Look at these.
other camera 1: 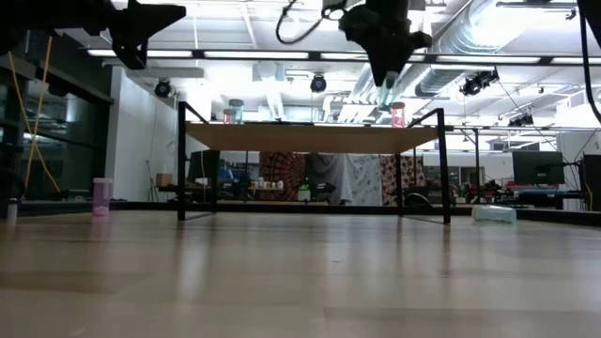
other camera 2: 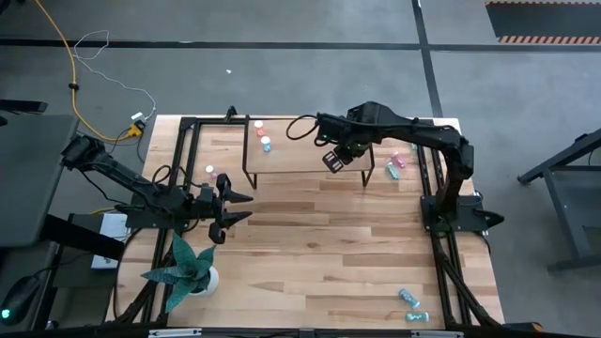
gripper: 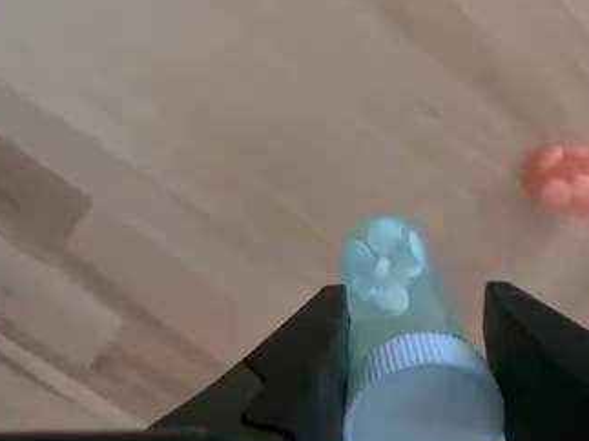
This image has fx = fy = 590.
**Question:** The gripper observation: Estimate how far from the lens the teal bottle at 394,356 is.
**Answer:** 8.7 cm

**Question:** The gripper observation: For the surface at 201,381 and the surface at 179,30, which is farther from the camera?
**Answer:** the surface at 201,381

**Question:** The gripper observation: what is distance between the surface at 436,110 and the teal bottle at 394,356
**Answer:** 9.9 cm

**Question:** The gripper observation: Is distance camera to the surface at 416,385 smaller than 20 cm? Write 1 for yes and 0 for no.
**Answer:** 1

